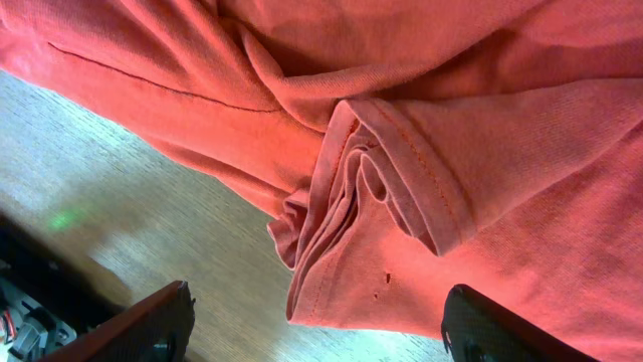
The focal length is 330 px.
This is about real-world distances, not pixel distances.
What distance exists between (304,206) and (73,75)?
13.8cm

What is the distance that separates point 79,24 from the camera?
14.8 centimetres

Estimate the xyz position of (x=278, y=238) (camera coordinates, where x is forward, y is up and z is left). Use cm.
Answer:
(16.5, -3.0, 2.0)

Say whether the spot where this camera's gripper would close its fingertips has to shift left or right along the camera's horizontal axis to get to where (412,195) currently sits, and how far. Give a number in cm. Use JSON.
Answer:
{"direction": "right", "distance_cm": 2.9}

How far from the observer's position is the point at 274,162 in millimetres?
159

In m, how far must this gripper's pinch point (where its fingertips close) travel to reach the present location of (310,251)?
0.055

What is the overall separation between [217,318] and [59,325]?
12.9cm

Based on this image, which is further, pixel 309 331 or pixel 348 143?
pixel 309 331

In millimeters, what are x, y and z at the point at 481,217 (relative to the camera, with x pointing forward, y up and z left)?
(103, -12, -52)

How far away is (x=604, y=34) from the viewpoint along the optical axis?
11.0 centimetres

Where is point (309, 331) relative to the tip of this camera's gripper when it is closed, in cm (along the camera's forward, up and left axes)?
(12.5, -6.7, 0.6)

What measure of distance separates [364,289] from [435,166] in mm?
80

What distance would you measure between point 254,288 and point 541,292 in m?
0.163

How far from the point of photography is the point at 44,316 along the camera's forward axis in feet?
0.838

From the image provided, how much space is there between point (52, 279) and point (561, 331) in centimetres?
35.3

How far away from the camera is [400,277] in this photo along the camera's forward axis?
15.4 cm

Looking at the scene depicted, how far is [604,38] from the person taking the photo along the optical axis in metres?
0.111

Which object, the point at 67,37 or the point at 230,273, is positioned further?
the point at 230,273

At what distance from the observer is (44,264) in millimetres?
275

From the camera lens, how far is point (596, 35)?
0.363ft

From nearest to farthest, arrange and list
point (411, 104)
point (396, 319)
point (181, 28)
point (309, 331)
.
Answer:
1. point (411, 104)
2. point (181, 28)
3. point (396, 319)
4. point (309, 331)

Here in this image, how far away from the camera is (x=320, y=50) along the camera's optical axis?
0.141 m

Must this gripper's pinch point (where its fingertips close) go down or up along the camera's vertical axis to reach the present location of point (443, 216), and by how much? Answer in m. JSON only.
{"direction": "up", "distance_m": 0.023}

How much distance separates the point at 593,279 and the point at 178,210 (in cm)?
22.0

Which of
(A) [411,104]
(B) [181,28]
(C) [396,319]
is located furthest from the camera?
(C) [396,319]

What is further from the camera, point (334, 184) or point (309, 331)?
point (309, 331)

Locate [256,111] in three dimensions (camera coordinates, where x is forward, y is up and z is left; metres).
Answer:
(0.149, 0.031, 0.028)
